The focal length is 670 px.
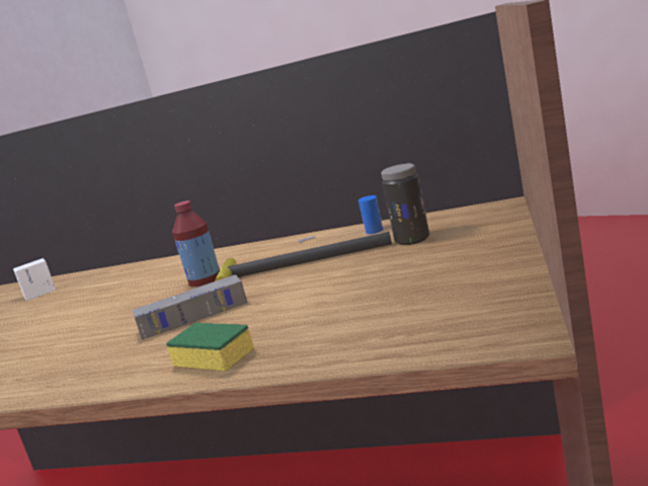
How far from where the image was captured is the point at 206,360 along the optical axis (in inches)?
35.60

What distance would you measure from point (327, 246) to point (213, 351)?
0.415 metres

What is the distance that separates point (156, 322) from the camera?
107.8 cm

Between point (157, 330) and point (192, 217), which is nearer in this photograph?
point (157, 330)

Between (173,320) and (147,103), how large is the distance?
3.011 ft

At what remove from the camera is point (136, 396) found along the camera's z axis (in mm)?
882

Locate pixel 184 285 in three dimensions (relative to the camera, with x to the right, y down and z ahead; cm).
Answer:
(-27.5, 8.3, 131.0)

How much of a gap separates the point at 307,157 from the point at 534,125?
3.425ft

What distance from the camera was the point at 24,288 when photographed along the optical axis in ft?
4.798

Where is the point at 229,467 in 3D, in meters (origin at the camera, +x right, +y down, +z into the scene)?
(-0.298, 0.707, 2.097)

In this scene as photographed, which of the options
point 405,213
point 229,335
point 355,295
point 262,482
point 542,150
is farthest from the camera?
point 262,482

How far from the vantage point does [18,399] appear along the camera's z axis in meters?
0.960

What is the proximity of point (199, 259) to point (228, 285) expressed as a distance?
6.79 inches

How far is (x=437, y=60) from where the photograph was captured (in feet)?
5.367

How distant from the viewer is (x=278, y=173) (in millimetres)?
1807

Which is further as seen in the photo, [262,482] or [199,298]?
[262,482]

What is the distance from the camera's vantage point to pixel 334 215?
5.955ft
